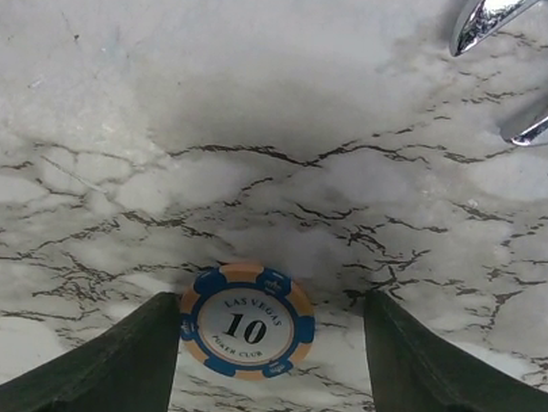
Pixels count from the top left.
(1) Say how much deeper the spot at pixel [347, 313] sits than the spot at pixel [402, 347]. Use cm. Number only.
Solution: 5.5
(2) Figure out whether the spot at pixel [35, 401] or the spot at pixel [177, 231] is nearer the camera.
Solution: spot at pixel [35, 401]
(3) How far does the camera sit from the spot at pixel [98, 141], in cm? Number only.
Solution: 13.5
